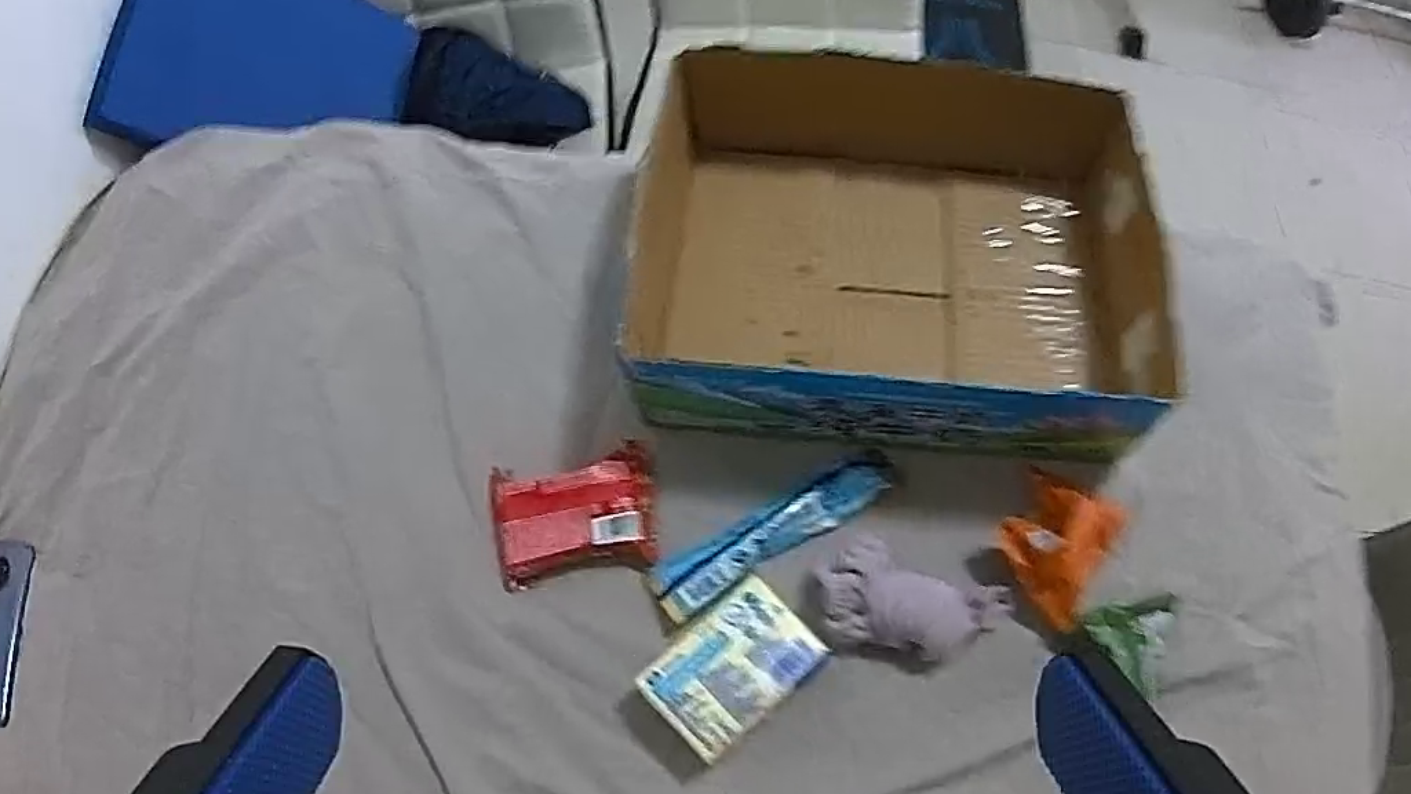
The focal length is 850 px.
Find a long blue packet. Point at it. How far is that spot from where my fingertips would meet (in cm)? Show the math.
Where the fingertips would meet: pixel (681, 624), depth ≈ 13.1 cm
Long blue packet: pixel (773, 531), depth ≈ 49.1 cm
Ahead = object depth - fingertip depth = 49.1 - 13.1 = 36.0 cm
Right of the fingertips ≈ 5.3 cm
Down from the fingertips ≈ 4.0 cm
Total distance = sqrt(ahead^2 + right^2 + down^2) = sqrt(36.0^2 + 5.3^2 + 4.0^2) = 36.6 cm
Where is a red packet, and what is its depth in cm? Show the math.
Location: (573, 531)
Opposite edges: (493, 530), (652, 501)
Size in the image = sqrt((652 - 493)^2 + (530 - 501)^2) = 162 px
True size ≈ 9.7 cm
Depth = focal length * true size / size in the image = 850 * 9.7 / 162 = 50.9 cm
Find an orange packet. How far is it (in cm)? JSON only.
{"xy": [1060, 545], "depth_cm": 44.8}
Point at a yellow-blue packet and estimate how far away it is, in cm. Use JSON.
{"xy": [732, 669], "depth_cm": 44.9}
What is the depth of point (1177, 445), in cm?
50.1
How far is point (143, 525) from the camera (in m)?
0.515
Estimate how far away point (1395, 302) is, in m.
1.326
